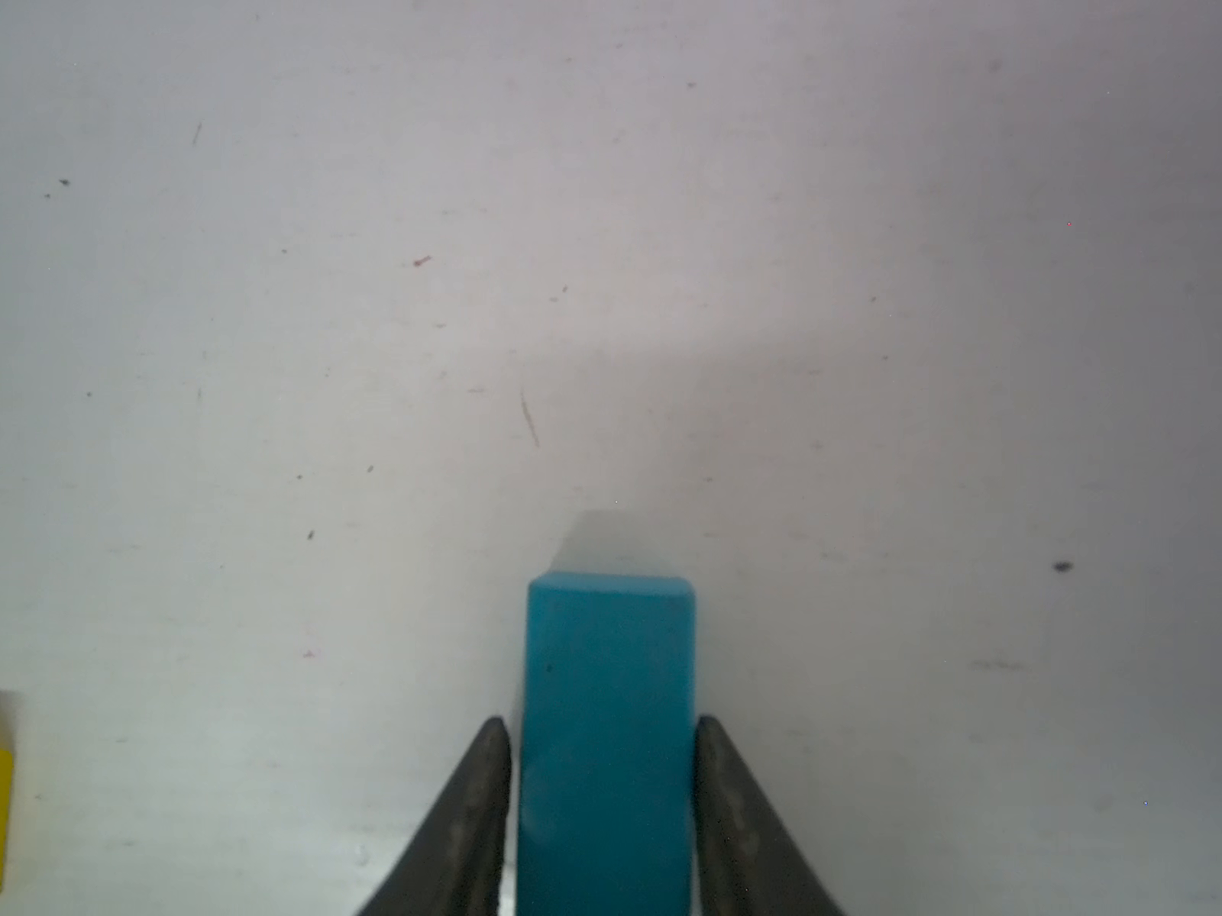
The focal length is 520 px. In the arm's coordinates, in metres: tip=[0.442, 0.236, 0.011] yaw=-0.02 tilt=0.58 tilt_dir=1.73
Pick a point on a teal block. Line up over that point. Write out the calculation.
Teal block: pixel (607, 674)
Spot straight below the gripper: (592, 747)
Offset right in the picture ≈ 0.004 m
Offset up in the picture ≈ 0.016 m
Picture right, in the arm's axes = (cos(yaw), sin(yaw)) = (cos(-0.02), sin(-0.02)) = (1.000, -0.020)
Picture up, in the arm's axes = (-sin(yaw), cos(yaw)) = (0.020, 1.000)
Move = offset right × picture right + offset up × picture up = 0.004 × (1.000, -0.020) + 0.016 × (0.020, 1.000) = (0.004, 0.016) m
New position = tip + move = (0.442, 0.236) + (0.004, 0.016) = (0.446, 0.252) m
Distance to move = √(0.004² + 0.016²) = 0.016 m
Lined up to begin with (within 0.02 m)? 0.016 < 0.02, so yes
